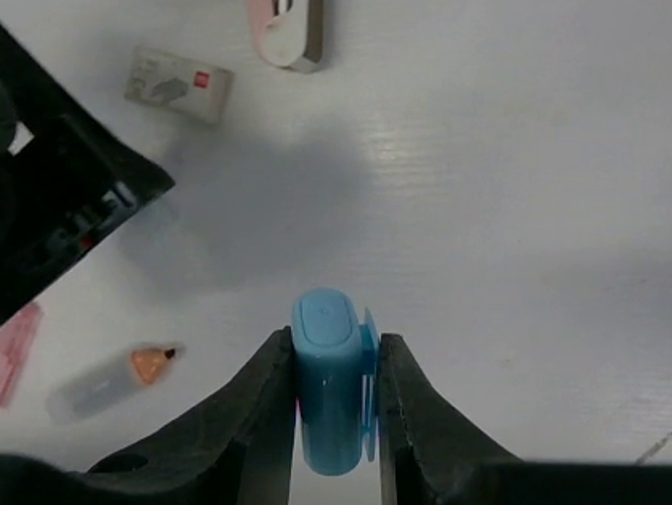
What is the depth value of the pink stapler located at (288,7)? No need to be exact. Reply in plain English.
It's 328 millimetres away.

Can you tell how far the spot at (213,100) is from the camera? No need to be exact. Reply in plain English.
I'd say 358 millimetres.

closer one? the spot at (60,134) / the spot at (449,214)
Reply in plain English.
The spot at (60,134) is closer.

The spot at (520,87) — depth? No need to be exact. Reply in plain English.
I'd say 321 millimetres.

